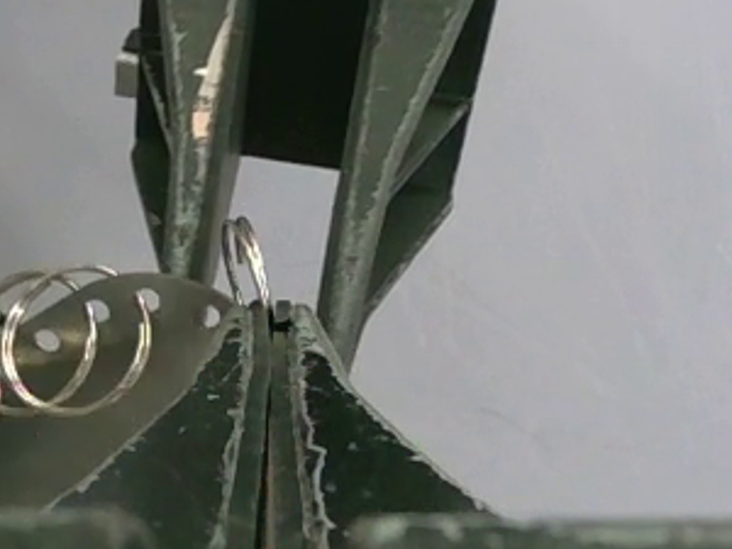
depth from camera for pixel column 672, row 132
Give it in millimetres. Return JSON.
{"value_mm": 697}

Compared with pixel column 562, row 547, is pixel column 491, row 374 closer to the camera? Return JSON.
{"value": false}

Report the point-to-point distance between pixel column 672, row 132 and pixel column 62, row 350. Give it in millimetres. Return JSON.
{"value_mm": 600}

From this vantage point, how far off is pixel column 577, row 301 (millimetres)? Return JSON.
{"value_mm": 770}

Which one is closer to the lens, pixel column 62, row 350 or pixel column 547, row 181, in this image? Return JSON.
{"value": "pixel column 62, row 350"}

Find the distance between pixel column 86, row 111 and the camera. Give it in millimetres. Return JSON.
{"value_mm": 669}

